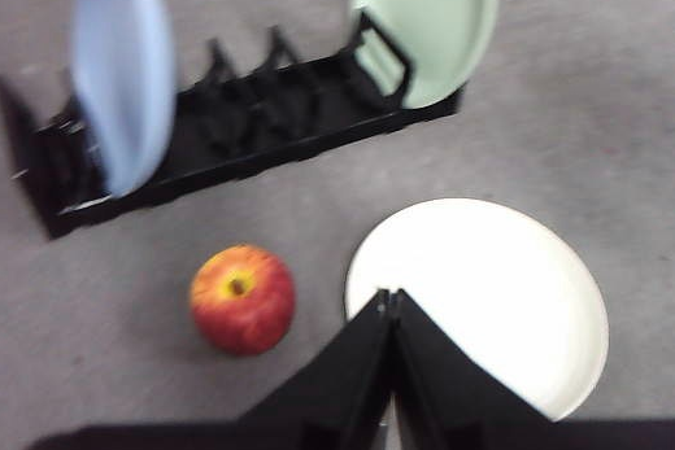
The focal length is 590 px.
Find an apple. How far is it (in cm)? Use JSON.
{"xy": [242, 288], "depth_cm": 40.0}
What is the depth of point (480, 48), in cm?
52.2
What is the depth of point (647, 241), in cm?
55.0
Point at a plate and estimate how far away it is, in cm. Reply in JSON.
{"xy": [504, 285], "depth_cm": 49.4}
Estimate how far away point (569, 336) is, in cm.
46.7
